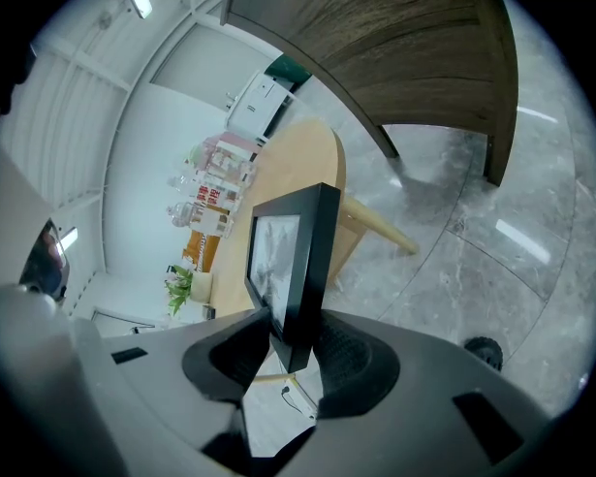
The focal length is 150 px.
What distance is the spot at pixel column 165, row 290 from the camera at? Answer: 266.8 centimeters
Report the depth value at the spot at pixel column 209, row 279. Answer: 51.6 centimeters
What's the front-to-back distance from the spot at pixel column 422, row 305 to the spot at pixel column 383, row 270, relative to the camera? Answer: 13.3 centimeters
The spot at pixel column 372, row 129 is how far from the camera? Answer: 43.6 centimeters
